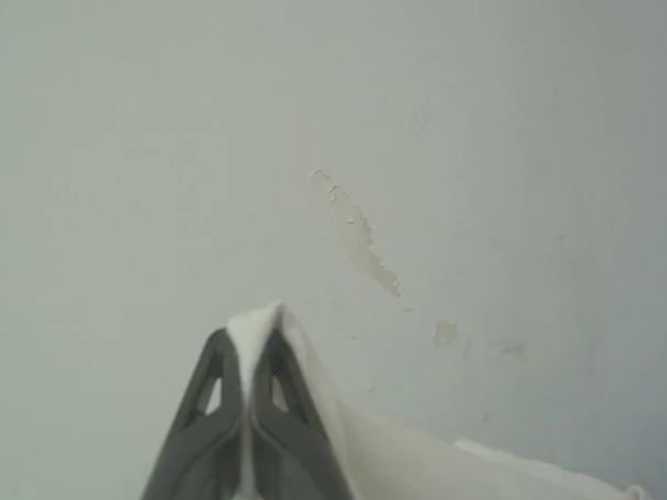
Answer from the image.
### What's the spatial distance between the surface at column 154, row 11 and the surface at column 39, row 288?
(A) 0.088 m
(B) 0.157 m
B

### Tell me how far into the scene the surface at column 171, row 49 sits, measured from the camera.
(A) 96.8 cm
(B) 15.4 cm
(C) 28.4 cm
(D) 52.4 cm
C

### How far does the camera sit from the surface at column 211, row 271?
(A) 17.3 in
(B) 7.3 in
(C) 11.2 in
C

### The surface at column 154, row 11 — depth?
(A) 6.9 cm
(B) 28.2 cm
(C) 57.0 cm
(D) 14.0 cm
B

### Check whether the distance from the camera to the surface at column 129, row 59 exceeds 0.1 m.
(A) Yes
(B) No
A

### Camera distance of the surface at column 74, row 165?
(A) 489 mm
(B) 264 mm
B

